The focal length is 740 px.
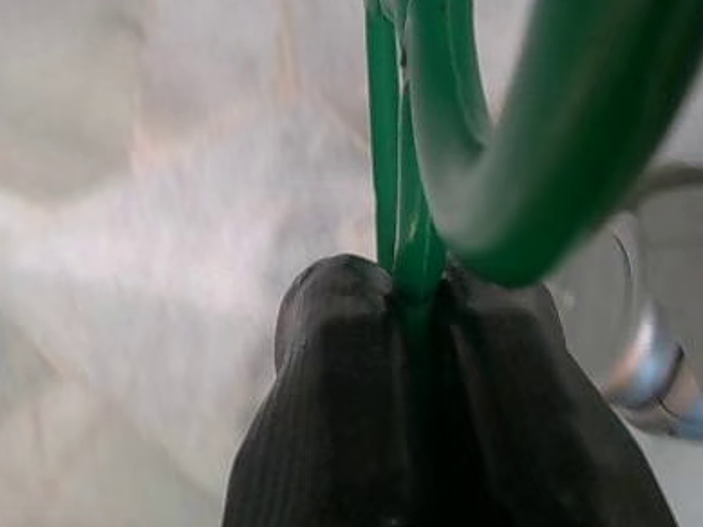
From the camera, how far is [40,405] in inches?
27.16

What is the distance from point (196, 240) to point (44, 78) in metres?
0.191

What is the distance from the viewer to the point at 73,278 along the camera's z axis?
657mm

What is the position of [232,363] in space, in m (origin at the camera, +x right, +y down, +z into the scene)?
(-0.109, 0.092, 0.675)

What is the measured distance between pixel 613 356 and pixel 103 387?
0.530 metres

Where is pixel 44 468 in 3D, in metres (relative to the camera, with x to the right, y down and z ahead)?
(-0.299, 0.199, 0.717)

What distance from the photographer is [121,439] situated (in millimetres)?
700

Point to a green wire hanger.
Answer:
(403, 112)

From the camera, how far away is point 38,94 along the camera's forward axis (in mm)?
627

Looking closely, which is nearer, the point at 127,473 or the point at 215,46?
the point at 215,46

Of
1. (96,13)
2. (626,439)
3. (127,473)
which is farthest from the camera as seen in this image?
(127,473)

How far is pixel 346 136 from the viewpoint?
0.635 meters

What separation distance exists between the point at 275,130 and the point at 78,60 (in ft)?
0.590

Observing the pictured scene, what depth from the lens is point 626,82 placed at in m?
0.068

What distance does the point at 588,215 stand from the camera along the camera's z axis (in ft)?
0.247

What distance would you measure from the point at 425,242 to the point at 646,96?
0.029m

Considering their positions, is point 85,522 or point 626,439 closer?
point 626,439

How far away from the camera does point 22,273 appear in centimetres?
65.6
